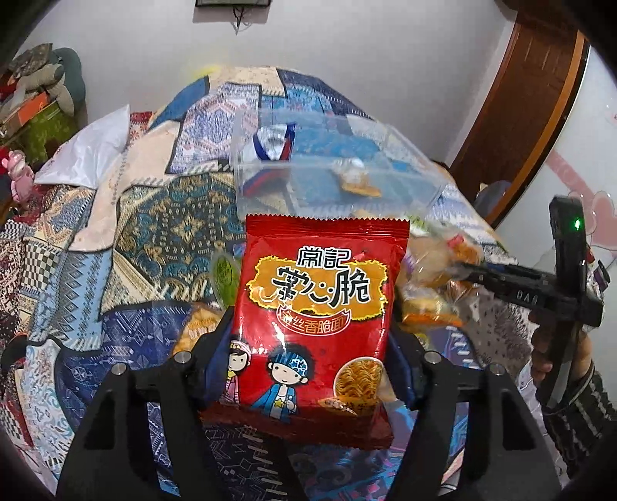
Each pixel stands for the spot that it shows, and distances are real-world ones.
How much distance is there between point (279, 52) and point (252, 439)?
1515 millimetres

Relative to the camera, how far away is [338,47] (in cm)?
101.6

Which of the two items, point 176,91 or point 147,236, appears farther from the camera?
point 176,91

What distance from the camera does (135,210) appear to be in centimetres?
22.1

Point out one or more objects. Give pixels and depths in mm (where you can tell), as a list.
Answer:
- small orange packet [356, 180]: 227 mm
- white pillow [89, 150]
- cluttered shelf [34, 100]
- clear plastic bin [328, 180]
- wooden door [520, 115]
- red noodle-snack bag [319, 296]: 94 mm

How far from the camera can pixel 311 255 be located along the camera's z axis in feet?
0.333

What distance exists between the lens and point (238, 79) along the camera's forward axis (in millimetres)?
446

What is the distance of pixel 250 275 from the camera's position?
0.325ft

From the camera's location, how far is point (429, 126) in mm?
1601

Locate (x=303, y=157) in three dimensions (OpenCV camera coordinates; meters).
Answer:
(-0.009, -0.142, 0.348)

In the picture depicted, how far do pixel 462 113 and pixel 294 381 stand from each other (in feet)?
7.619

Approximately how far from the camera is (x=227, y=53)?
2.992 feet

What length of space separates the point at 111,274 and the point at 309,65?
1.447 metres

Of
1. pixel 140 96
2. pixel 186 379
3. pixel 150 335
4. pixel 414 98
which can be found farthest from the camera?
pixel 414 98

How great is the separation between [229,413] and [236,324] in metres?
0.039

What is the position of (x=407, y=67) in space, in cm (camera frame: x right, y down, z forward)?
(67.1, -123.5, 116.0)

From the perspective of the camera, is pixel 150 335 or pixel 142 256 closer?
pixel 150 335

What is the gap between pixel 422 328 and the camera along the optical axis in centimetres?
14.3
